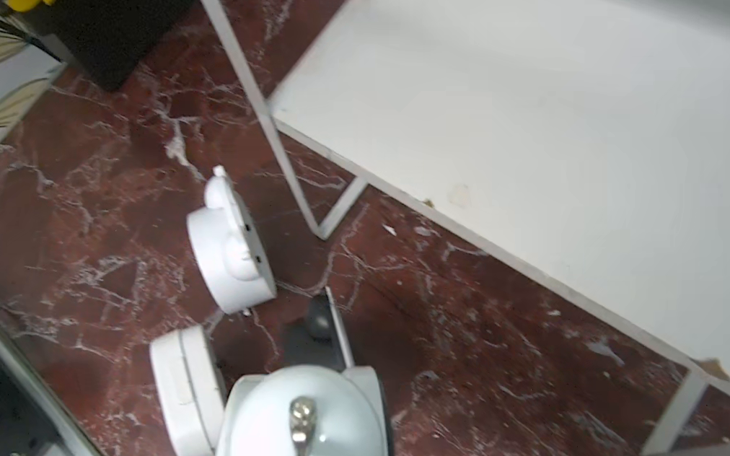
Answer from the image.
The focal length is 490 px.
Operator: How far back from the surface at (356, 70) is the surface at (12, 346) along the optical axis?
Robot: 134 mm
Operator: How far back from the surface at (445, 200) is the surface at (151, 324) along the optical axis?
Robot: 172 mm
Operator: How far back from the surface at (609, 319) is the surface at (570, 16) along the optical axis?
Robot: 64 mm
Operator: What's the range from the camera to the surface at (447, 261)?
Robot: 419 mm
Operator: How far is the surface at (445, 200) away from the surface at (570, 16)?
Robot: 120 mm
